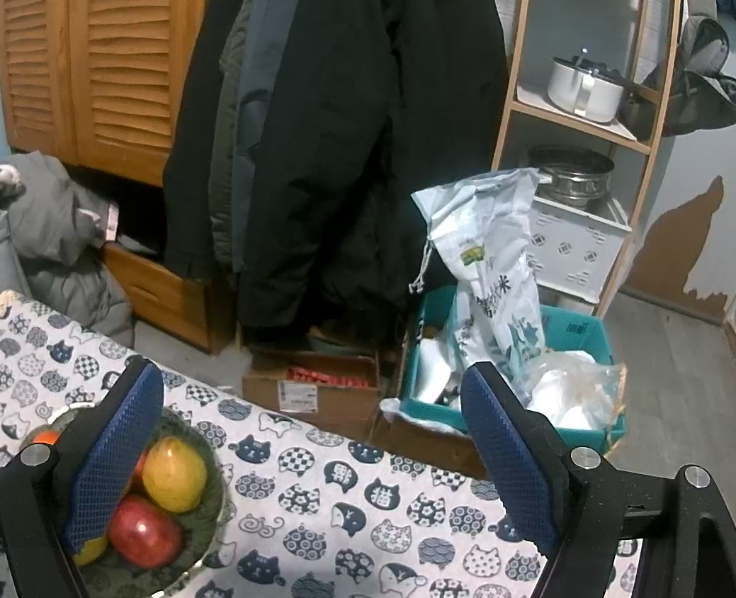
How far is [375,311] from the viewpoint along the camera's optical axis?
74.5cm

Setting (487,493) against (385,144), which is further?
(385,144)

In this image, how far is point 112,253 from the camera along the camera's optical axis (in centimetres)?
95.2

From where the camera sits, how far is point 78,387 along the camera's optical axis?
0.469 m

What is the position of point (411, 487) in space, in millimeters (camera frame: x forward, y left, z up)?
(447, -51, -206)

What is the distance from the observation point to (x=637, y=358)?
50.46 inches

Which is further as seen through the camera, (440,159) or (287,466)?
(440,159)

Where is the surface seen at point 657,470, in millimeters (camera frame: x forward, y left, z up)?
(923, -789, -477)

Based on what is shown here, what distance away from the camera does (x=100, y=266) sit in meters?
0.949

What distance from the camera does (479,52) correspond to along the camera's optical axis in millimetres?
709

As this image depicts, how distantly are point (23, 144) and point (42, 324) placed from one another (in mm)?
748

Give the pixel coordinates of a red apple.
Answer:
[144,531]

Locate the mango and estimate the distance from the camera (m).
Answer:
(173, 472), 0.356 m

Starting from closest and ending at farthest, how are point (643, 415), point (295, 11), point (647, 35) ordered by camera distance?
point (295, 11), point (647, 35), point (643, 415)

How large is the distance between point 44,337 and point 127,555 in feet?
1.207

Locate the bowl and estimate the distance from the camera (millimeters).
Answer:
(198, 546), 346 millimeters

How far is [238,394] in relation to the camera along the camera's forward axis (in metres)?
0.970

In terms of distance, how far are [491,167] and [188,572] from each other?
745mm

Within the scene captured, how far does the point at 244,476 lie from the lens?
0.431 metres

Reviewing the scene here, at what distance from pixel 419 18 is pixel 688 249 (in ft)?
4.961
